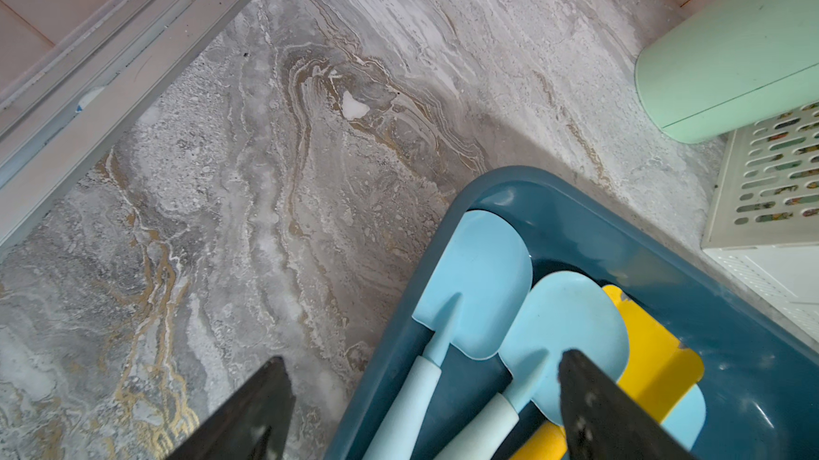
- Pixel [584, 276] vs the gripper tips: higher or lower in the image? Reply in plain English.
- In the image, pixel [584, 276] appears higher than the gripper tips.
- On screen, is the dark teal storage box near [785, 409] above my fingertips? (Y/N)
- N.
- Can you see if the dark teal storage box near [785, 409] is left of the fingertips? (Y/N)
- N
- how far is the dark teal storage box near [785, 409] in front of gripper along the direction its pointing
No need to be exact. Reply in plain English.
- Looking down the gripper's axis, the fingertips are behind the dark teal storage box near [785, 409] by 7 centimetres.
